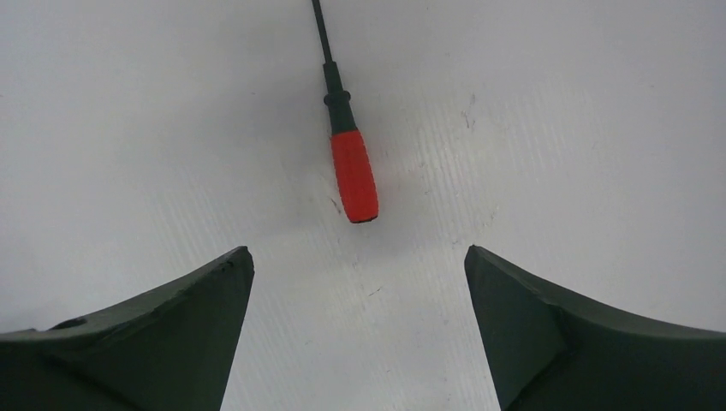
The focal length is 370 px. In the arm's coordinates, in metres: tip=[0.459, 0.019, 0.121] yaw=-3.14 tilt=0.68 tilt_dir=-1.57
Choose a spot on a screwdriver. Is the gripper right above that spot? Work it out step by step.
Screwdriver: at (354, 175)
Spot straight below the gripper: (361, 213)
Offset right in the picture ≈ -0.005 m
Offset up in the picture ≈ 0.023 m
Picture right, in the arm's axes = (cos(yaw), sin(yaw)) = (cos(-3.14), sin(-3.14)) = (-1.000, -0.002)
Picture up, in the arm's axes = (-sin(yaw), cos(yaw)) = (0.002, -1.000)
Move = offset right × picture right + offset up × picture up = -0.005 × (-1.000, -0.002) + 0.023 × (0.002, -1.000) = (0.005, -0.023) m
New position = tip + move = (0.459, 0.019) + (0.005, -0.023) = (0.464, -0.004) m
Distance to move = √(0.005² + (-0.023)²) = 0.024 m
Lined up (within 0.02 m)? 0.024 ≥ 0.02, so no
